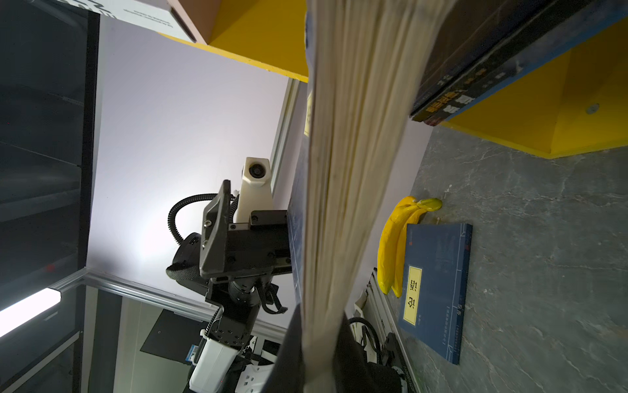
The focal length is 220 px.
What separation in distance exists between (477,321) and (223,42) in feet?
1.456

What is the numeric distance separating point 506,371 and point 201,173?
2.452 ft

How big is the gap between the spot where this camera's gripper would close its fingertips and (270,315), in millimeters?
738

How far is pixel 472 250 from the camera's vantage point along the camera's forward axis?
12.97 inches

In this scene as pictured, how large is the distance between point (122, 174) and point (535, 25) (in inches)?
36.18

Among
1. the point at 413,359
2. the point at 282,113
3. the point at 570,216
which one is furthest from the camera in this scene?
the point at 282,113

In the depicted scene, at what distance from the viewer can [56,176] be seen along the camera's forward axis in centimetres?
187.9

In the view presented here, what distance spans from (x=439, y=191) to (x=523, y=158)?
181 mm

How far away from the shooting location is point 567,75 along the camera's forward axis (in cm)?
24.1

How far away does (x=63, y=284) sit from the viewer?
65.9 cm

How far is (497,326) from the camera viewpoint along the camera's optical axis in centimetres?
26.2

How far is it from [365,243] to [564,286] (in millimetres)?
264

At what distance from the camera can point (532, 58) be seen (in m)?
0.127

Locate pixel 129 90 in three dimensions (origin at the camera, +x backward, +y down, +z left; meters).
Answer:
(-0.644, -0.269, 0.551)

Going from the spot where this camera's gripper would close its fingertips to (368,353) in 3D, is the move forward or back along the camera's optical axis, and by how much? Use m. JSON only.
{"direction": "back", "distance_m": 0.029}

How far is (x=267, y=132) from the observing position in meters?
0.648

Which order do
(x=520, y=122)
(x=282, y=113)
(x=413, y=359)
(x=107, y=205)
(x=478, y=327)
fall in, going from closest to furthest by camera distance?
(x=520, y=122) → (x=478, y=327) → (x=413, y=359) → (x=282, y=113) → (x=107, y=205)

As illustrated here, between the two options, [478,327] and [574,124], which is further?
[478,327]

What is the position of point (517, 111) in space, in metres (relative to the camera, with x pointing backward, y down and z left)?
(-0.242, -0.080, -0.220)

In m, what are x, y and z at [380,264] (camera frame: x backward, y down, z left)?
(-0.484, 0.155, -0.140)

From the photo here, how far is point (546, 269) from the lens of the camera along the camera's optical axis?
22.6cm

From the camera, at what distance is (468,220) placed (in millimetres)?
353

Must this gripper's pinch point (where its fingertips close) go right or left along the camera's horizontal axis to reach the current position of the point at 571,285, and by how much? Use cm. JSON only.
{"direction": "right", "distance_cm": 23.5}

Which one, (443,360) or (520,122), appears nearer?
(520,122)

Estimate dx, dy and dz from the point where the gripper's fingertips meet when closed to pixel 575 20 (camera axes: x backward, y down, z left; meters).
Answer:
(-0.007, -0.123, -0.120)

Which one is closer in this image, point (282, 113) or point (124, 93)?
point (282, 113)

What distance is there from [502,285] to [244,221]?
324mm
